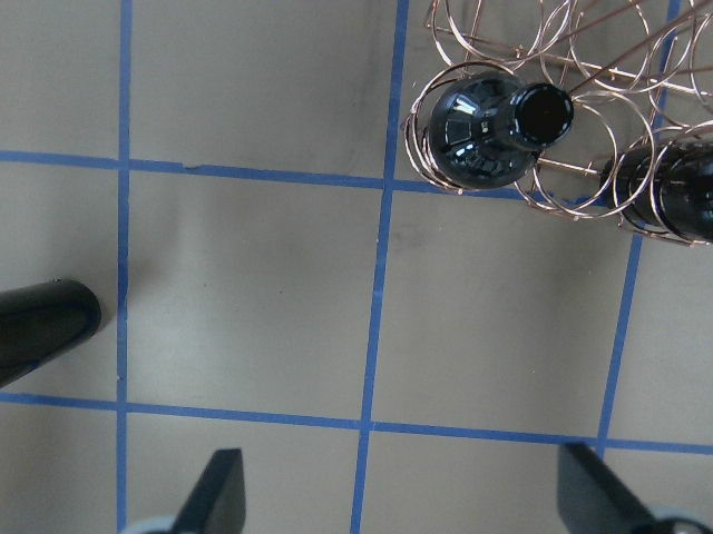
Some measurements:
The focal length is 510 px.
Query: Estimate the distance from the camera to point <187, 249>. Measure in m. Leave out the unit.
Result: 0.488
Query: Give me the range from the camera to point <433, 263>. Measure in m. Leave out the unit.
Result: 0.488
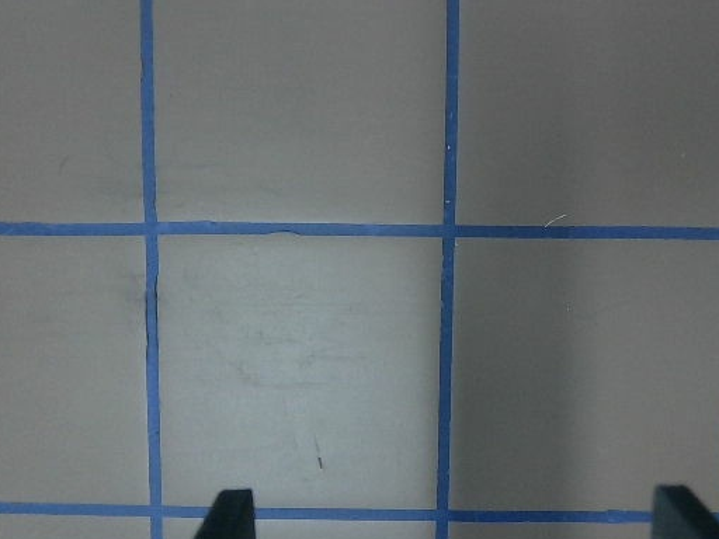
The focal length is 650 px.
Query: Estimate the distance from the camera to point <437, 187>. Measure in m. Leave out the unit.
Result: 0.519
Query: Give me the range from the camera to point <274, 534>. Measure in m. Leave out the unit.
Result: 0.555
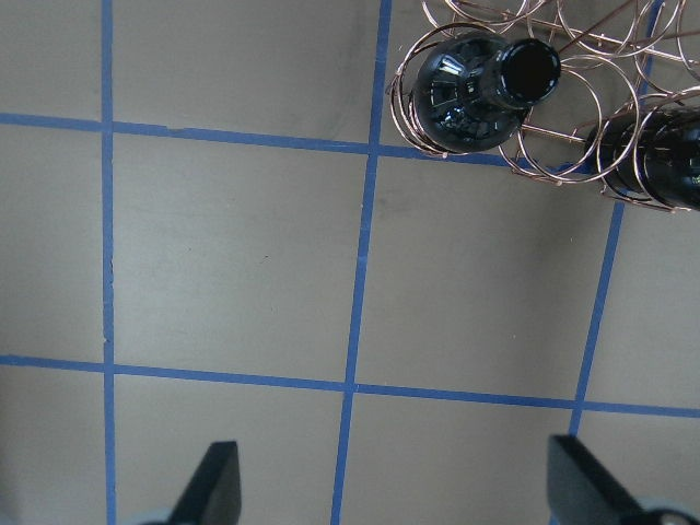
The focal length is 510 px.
Query: Estimate the distance from the camera to point <578, 188>. Measure in m. Leave out the unit.
Result: 0.475
Query: Give me the range from the camera to point <88, 185>. Measure in m. Leave out the unit.
Result: 0.472
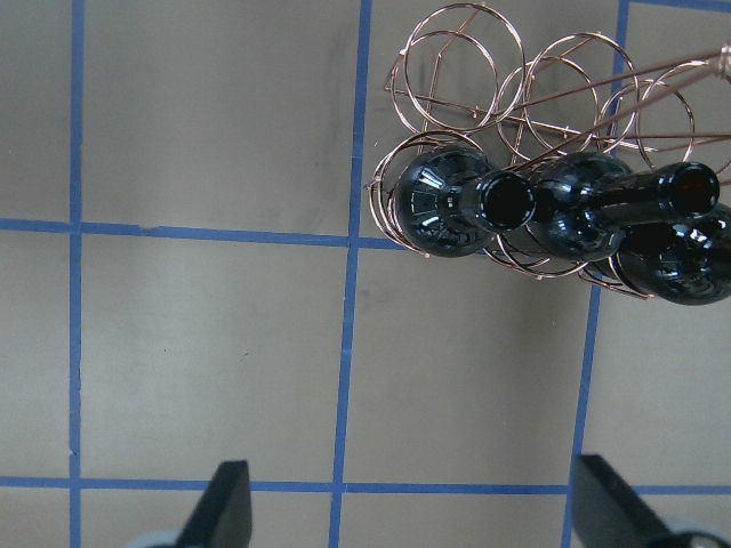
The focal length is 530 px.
Query: Estimate the distance from the camera to point <436, 472>. Measure in m. Leave out the unit.
Result: 0.520
Query: Give me the range from the camera to point <592, 507>. Measure in m. Leave out the unit.
Result: 0.131
